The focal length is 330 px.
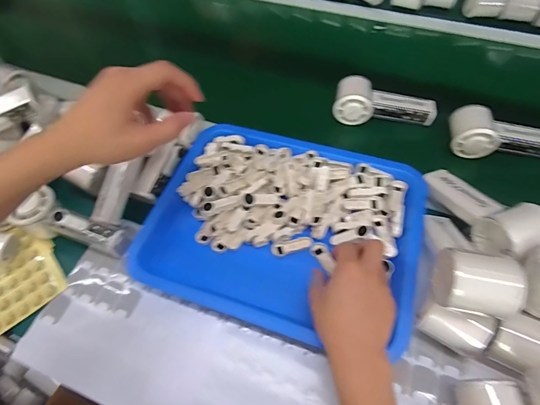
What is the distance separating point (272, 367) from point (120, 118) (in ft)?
0.934

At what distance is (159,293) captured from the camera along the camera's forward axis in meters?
0.405

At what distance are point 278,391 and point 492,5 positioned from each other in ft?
2.681

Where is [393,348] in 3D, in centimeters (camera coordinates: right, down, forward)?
(12.5, 14.8, 33.4)

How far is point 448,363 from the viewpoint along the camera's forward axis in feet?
1.149

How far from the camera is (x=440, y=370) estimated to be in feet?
1.141

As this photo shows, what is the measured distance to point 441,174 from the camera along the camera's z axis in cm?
44.7

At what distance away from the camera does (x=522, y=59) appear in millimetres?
754

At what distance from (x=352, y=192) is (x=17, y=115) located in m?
0.483

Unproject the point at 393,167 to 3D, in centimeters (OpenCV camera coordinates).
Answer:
(17.3, -4.9, 46.0)

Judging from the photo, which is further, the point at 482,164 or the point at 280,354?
the point at 482,164

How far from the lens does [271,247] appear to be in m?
0.421

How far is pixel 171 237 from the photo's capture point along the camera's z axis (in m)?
0.430

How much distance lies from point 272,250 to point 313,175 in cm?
11.9

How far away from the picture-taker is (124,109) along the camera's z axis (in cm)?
27.1

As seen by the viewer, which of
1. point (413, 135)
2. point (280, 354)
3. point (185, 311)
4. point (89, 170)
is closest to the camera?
point (280, 354)

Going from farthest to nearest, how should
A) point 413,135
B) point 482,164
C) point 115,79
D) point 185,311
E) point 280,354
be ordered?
1. point 413,135
2. point 482,164
3. point 185,311
4. point 280,354
5. point 115,79

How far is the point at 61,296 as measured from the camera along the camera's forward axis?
41.2 centimetres

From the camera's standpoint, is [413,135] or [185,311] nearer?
[185,311]

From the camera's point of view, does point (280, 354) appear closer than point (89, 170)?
Yes

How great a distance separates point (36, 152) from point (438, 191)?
0.444 meters

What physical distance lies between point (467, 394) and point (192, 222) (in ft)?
1.170

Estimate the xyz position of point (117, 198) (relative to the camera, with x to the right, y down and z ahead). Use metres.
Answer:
(-0.202, -0.005, 0.435)
